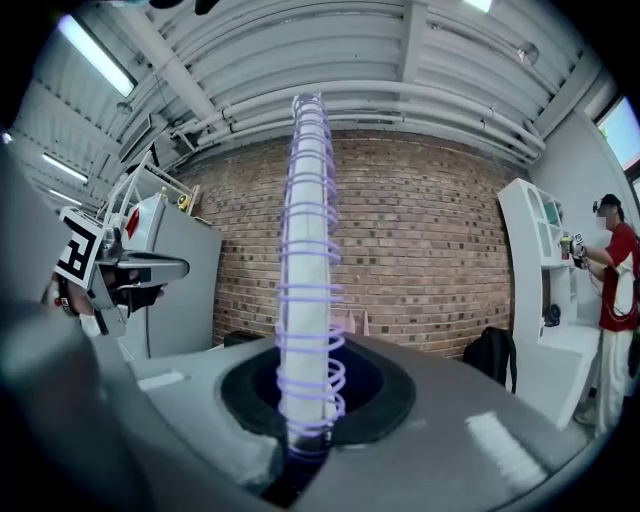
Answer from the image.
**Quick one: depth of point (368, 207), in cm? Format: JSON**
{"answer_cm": 97.8}

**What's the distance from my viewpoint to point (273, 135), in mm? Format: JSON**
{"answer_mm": 1291}

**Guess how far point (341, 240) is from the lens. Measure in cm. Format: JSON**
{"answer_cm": 95.9}

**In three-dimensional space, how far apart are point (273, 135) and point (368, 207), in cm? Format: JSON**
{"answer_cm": 125.7}

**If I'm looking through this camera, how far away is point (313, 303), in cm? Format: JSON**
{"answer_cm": 7.5}

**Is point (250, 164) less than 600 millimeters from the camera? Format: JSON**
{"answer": false}

